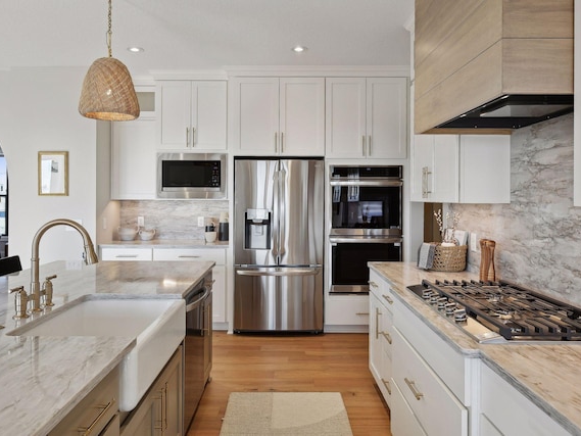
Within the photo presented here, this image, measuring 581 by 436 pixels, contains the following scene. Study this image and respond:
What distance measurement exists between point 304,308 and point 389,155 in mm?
1727

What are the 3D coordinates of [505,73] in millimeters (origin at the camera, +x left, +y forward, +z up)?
(-740, 1482, 499)

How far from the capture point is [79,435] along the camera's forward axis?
3.32 feet

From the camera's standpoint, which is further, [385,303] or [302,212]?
[302,212]

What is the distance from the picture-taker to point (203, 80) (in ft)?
14.3

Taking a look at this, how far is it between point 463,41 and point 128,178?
374 centimetres

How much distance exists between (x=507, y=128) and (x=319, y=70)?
2402 millimetres

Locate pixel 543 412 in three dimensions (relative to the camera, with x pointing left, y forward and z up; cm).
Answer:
(-58, 99, -45)

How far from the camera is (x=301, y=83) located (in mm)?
4238

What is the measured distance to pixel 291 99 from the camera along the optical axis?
4239 millimetres

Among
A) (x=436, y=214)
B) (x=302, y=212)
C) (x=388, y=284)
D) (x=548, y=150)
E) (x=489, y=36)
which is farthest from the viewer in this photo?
(x=302, y=212)

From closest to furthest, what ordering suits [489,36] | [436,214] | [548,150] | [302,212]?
[489,36], [548,150], [436,214], [302,212]

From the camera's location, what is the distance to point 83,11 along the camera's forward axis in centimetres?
295

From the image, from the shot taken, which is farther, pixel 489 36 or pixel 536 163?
pixel 536 163

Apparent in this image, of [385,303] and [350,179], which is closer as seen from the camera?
[385,303]

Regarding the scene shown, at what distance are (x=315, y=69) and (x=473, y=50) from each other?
2.68 metres

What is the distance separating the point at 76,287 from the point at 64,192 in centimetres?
249

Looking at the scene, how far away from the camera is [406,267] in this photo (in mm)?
2955

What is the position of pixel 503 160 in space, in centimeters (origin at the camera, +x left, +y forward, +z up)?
(-117, 236, 31)

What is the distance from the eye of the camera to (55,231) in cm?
427

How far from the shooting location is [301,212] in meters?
4.18

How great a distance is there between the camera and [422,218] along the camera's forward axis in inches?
165

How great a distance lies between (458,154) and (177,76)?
3.07 m
